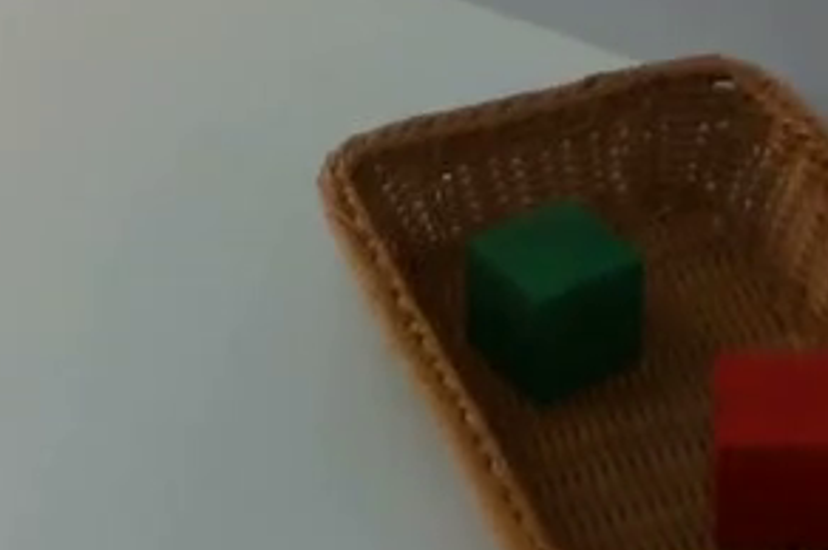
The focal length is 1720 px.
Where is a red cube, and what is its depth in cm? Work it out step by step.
Position in the image: (789, 409)
Endpoints: (793, 352), (793, 548)
Size in pixels = 548 - 352 = 196 px
Physical size ≈ 6.5 cm
Depth = focal length · physical size / size in pixels = 1720 · 6.5 / 196 = 57.0 cm
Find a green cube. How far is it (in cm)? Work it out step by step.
Position in the image: (551, 276)
Endpoints: (519, 216), (591, 385)
Size in pixels = √((591 - 519)² + (385 - 216)²) = 184 px
Physical size ≈ 6.8 cm
Depth = focal length · physical size / size in pixels = 1720 · 6.8 / 184 = 63.6 cm
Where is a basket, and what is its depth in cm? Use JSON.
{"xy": [764, 228], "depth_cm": 69.5}
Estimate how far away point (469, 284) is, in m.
0.650
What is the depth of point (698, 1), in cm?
79.4
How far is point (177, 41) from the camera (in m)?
0.877
